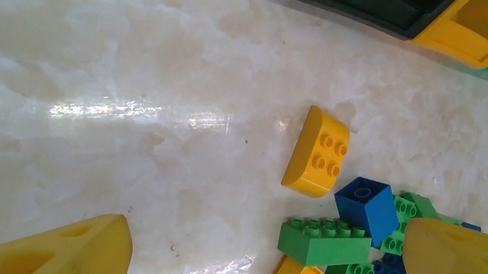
Does the blue brick at 364,202 fit in 9 cm of space side to side? Yes or no? -> Yes
Find the distance between the blue brick at 364,202 and the camera. Report lengths in centimeters. -> 27.0 cm
The green brick at 328,242, length end to end (centimeters)? -> 7.0 cm
Could you estimate how far the yellow brick at 315,166 is from the camera (centimeters)? -> 24.1 cm
I'd like the real length of the yellow brick at 315,166, please. Report lengths in centimeters. -> 5.9 cm
What distance separates the green brick at 328,242 from the camera (centimeters)? -> 23.8 cm
